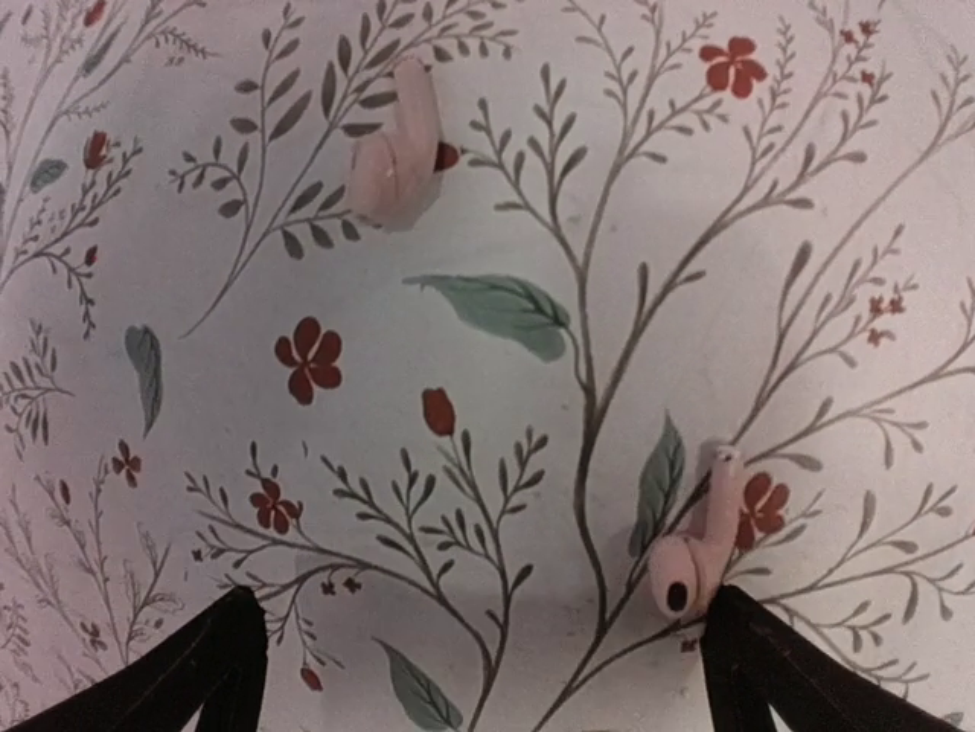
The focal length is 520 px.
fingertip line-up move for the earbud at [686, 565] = Right: 39mm, up: 13mm
